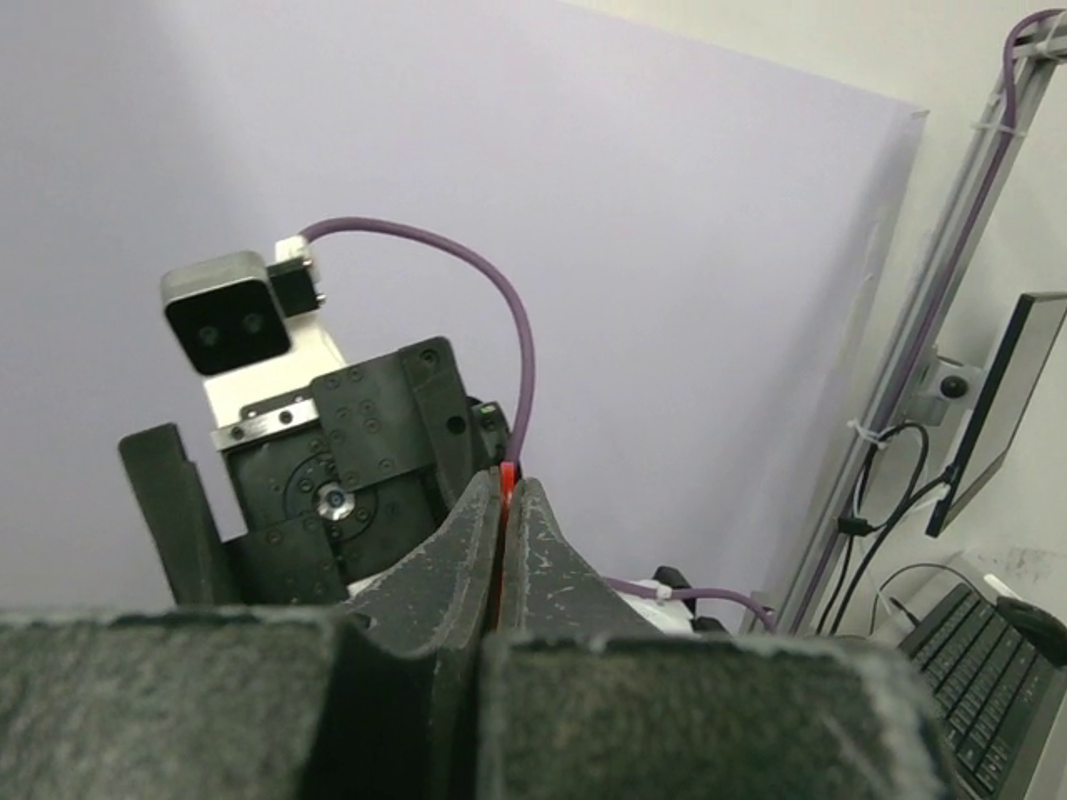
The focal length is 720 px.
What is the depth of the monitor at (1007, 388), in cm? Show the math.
Actual size ~ 20.0 cm
Opposite edges: (953, 517), (1047, 294)
Apparent size = sqrt((1047 - 953)**2 + (517 - 294)**2) = 242 px
Distance from the camera = focal length * actual size / apparent size = 720 * 20.0 / 242 = 59.5 cm
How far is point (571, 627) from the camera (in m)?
0.08
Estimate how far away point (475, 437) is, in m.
0.29
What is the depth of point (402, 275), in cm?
75.9
